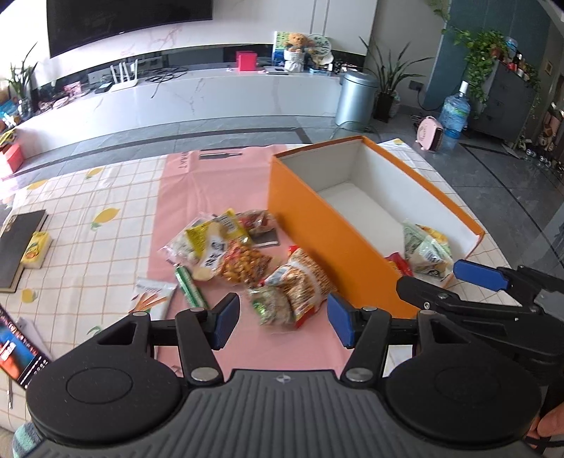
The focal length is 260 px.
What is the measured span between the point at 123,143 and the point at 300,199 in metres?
1.539

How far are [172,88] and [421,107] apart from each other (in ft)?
7.417

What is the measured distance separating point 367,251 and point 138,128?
70.12 inches

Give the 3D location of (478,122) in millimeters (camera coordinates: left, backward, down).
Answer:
(-2044, -1985, -1186)

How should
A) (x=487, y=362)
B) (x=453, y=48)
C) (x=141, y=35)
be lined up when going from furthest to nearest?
(x=453, y=48)
(x=141, y=35)
(x=487, y=362)

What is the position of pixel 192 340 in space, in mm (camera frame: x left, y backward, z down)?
(29, -77, 34)

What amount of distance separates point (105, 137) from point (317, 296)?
1832 millimetres

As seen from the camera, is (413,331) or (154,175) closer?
(413,331)

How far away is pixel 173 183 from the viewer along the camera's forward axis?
492 millimetres

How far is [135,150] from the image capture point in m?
1.323

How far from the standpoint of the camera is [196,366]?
0.063 m

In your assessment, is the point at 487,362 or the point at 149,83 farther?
the point at 149,83

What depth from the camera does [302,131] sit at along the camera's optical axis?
1.587m

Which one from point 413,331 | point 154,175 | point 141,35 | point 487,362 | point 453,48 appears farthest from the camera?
point 453,48

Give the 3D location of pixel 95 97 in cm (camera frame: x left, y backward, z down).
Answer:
(122.8, -121.0, -90.6)

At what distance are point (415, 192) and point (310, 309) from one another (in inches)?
11.16

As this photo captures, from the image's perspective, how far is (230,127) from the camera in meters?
1.546

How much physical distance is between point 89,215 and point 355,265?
492mm

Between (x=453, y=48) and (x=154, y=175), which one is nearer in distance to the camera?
(x=154, y=175)

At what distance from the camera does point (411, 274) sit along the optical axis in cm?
37.8

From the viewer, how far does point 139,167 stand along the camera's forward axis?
527 mm

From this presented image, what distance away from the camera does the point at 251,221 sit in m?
0.403

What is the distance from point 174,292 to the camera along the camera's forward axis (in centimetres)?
34.1
